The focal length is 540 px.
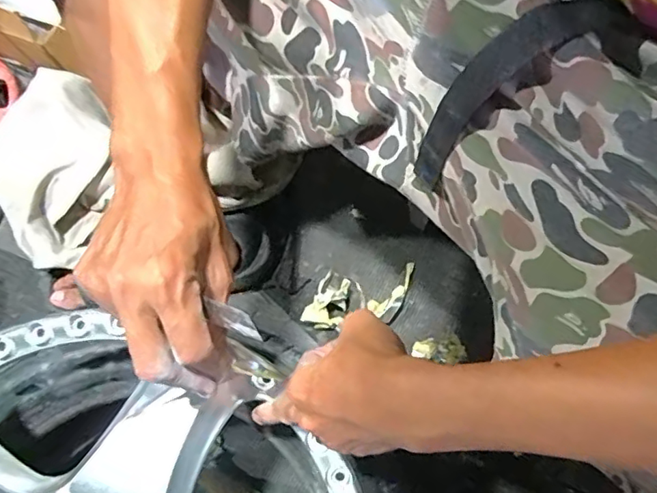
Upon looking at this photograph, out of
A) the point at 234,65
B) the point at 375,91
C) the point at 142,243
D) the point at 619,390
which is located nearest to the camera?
the point at 619,390

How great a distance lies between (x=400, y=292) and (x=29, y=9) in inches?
21.67

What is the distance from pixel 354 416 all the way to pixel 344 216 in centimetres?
46.1

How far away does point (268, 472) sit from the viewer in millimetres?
631

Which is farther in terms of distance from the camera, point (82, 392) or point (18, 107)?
point (18, 107)

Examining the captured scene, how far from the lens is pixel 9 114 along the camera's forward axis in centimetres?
74.0

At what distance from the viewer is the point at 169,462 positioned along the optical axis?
39.1cm

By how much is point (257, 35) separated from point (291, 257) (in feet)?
1.10

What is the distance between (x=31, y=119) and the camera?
718mm

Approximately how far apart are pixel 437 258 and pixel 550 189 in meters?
0.41

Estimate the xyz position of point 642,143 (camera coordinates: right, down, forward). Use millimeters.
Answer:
(154, -49, 256)

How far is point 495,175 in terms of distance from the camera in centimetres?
31.5

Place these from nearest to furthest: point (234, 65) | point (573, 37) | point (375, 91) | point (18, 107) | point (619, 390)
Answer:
point (619, 390) < point (573, 37) < point (375, 91) < point (234, 65) < point (18, 107)

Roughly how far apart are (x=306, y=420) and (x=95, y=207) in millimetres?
467

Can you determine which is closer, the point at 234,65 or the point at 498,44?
the point at 498,44

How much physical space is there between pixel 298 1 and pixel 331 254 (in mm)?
369

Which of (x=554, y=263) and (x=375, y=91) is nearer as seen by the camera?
(x=554, y=263)

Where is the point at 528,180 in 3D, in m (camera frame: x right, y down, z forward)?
(0.115, -0.037, 0.304)

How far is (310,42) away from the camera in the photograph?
419mm

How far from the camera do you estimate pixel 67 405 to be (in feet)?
1.79

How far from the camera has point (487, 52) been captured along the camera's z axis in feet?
0.97

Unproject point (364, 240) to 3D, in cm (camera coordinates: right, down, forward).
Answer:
(5.1, -0.5, 73.1)

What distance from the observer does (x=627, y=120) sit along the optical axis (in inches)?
10.11
